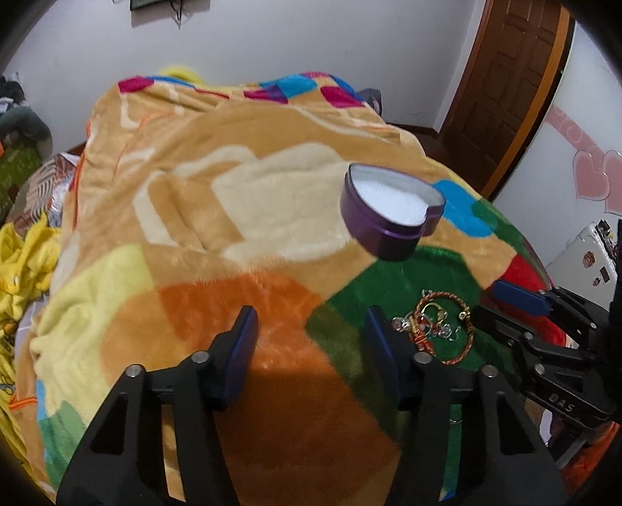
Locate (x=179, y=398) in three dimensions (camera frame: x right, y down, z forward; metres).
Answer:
(-0.040, 0.045, 0.054)

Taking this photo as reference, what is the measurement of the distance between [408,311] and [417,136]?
83.60 inches

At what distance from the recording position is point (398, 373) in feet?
0.230

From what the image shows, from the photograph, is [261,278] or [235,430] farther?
[261,278]

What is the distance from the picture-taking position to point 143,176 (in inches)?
8.30

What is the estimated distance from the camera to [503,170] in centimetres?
83.1

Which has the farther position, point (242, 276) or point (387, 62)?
point (387, 62)

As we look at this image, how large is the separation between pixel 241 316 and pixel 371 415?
8.4 cm

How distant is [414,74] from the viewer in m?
1.318

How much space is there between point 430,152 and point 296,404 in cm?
201.5

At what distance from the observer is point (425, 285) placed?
17.2 centimetres

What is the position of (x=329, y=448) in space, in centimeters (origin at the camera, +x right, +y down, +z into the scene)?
(0.9, 9.1, 8.2)

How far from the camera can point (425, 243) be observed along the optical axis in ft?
0.666

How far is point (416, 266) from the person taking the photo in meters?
0.184

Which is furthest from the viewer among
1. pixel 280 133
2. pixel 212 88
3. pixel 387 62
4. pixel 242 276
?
pixel 387 62

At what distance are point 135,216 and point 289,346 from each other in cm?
17.7

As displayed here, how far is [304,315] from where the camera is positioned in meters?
0.147
